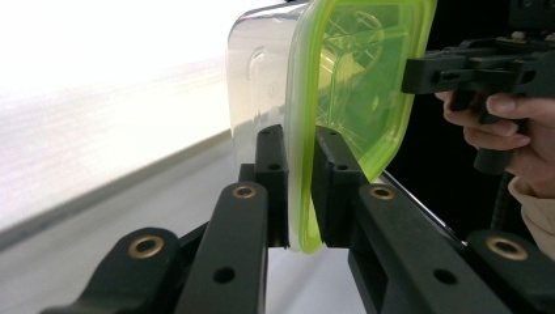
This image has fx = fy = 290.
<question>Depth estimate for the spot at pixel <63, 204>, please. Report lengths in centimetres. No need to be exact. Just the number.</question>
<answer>29</answer>
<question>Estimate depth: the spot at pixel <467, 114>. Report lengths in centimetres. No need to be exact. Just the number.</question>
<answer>25</answer>
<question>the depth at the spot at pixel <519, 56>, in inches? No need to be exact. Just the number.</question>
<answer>7</answer>
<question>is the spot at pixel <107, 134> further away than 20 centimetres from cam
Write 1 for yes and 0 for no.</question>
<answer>1</answer>
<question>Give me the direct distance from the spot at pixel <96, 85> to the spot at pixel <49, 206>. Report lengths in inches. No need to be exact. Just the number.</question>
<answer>6</answer>
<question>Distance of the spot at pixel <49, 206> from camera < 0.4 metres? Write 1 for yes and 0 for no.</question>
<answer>1</answer>
